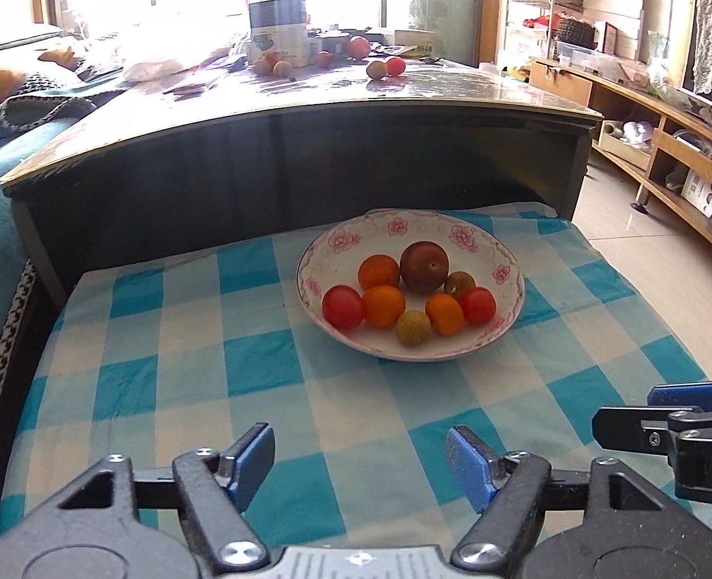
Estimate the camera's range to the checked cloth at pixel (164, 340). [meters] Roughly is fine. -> 0.31 meters.
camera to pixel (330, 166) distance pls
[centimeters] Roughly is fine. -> 37 centimeters.
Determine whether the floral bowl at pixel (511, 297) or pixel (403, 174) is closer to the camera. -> The floral bowl at pixel (511, 297).
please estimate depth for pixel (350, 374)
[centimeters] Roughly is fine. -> 29 centimeters.
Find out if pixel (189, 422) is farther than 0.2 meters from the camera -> Yep.
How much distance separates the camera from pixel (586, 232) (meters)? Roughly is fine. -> 1.01 meters.
